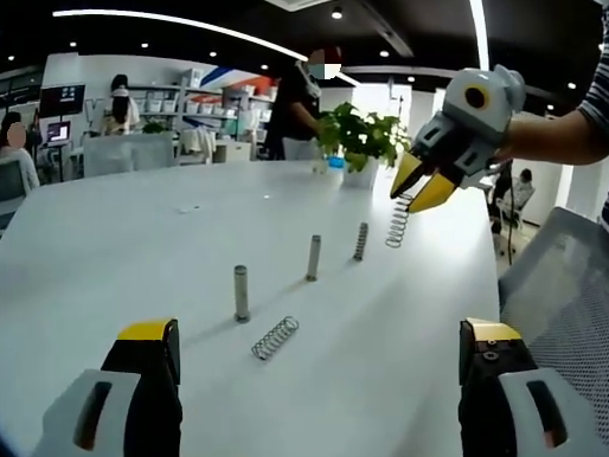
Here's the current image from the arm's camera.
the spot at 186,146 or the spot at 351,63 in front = The spot at 186,146
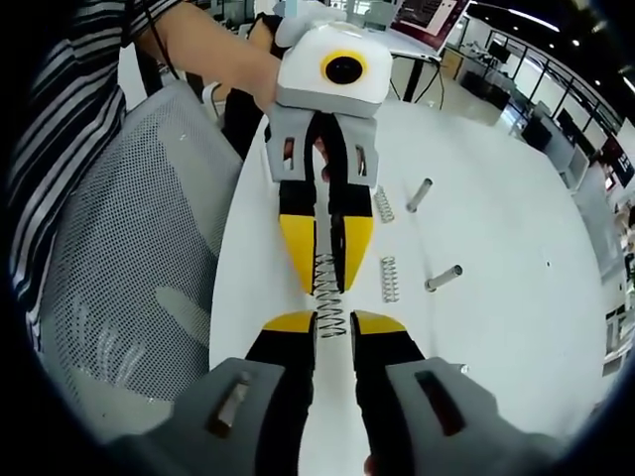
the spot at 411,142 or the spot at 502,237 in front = The spot at 502,237
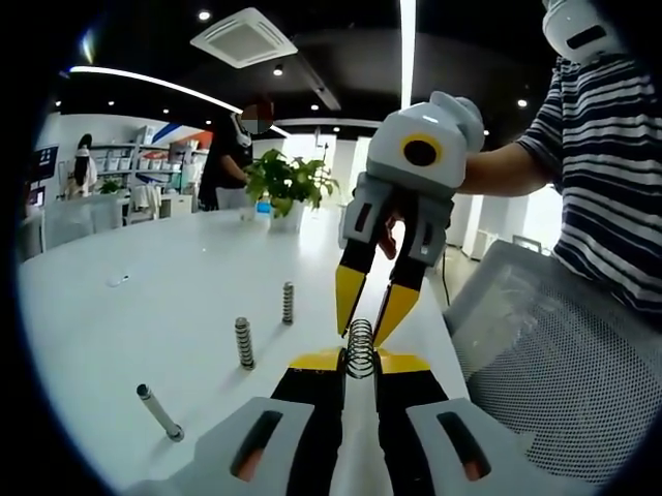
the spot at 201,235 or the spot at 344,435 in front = The spot at 344,435
